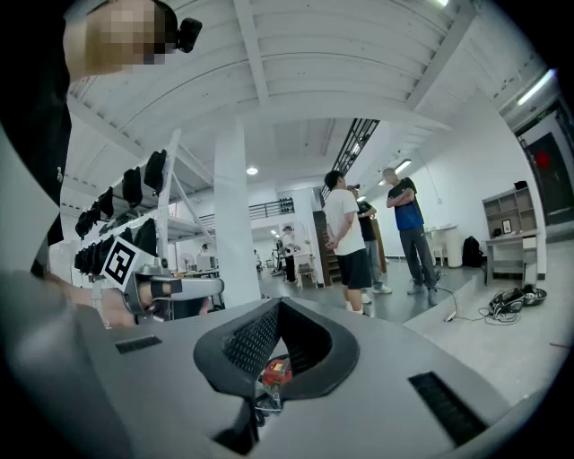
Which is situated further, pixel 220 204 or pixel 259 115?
pixel 259 115

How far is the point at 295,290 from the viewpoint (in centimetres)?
290.4

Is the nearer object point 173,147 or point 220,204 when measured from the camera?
point 173,147

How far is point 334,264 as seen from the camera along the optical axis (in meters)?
3.321

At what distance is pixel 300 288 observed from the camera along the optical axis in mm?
3010

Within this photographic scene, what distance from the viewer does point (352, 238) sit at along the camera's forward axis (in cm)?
125.7

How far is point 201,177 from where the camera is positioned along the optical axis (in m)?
0.974

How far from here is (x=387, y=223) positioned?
150.21 inches

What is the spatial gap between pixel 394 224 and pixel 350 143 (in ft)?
9.135

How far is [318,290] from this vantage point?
8.568 feet

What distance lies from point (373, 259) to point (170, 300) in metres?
2.305

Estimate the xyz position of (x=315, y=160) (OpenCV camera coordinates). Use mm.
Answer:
(1510, -3347, 6234)

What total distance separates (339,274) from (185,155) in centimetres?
337.2

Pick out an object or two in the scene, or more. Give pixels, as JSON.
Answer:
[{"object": "red vacuum", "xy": [276, 371]}]

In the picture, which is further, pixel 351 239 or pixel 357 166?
pixel 357 166

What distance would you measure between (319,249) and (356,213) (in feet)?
5.759

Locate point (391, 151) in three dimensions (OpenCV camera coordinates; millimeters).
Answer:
(2198, -1575, 2144)

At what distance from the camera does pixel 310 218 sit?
317.9 cm
